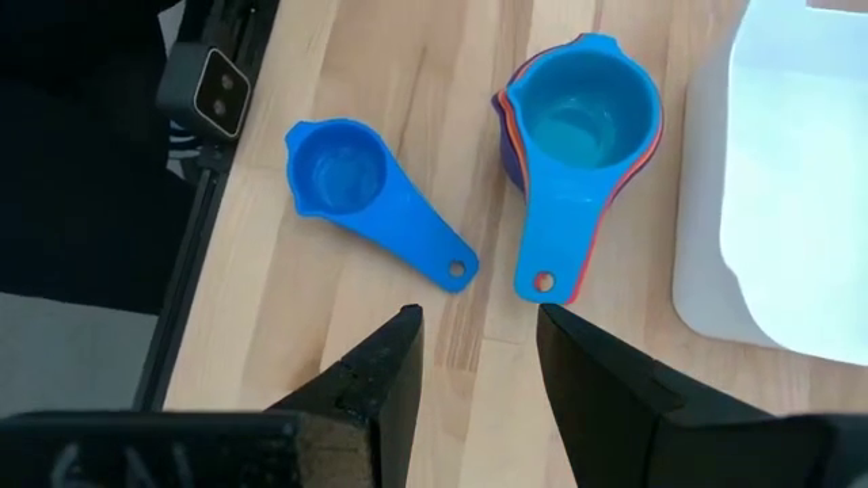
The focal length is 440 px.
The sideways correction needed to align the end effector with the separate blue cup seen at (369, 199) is 5.2 cm to the left.
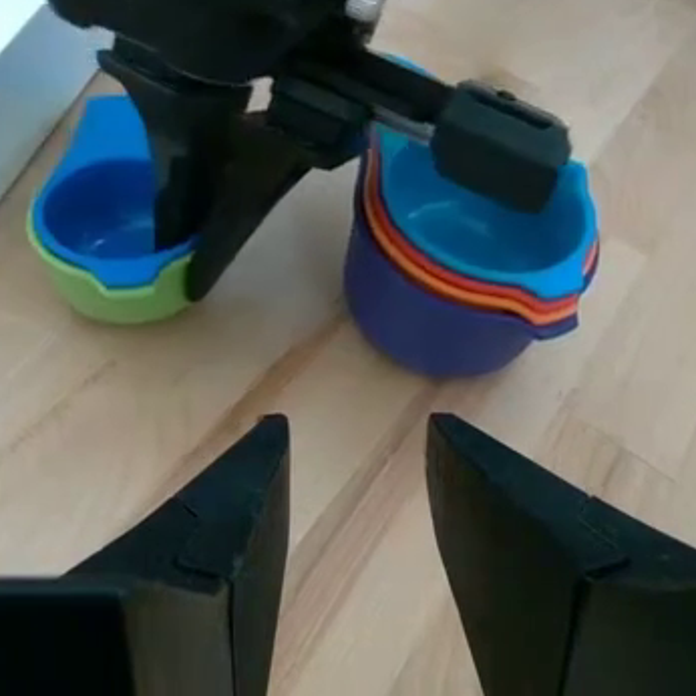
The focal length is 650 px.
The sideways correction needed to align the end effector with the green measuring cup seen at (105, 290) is 7.4 cm to the left.
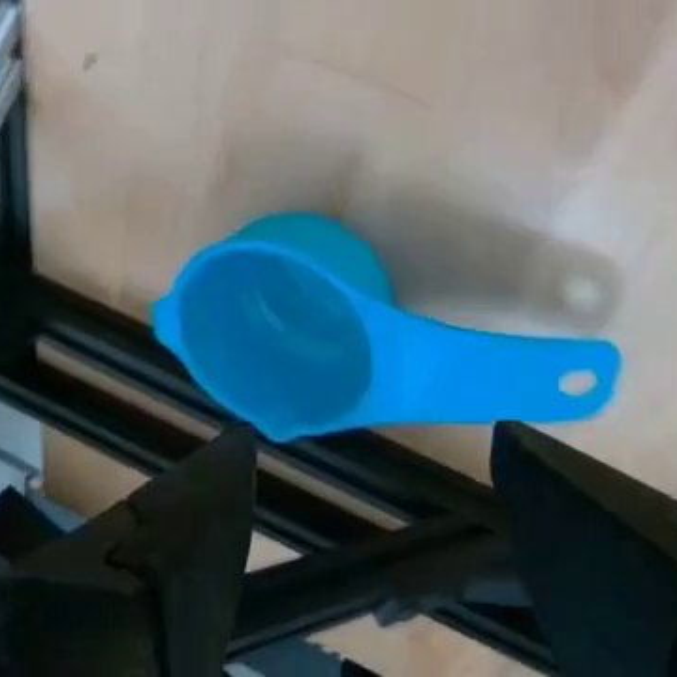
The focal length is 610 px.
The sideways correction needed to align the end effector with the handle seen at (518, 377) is 4.5 cm to the right.
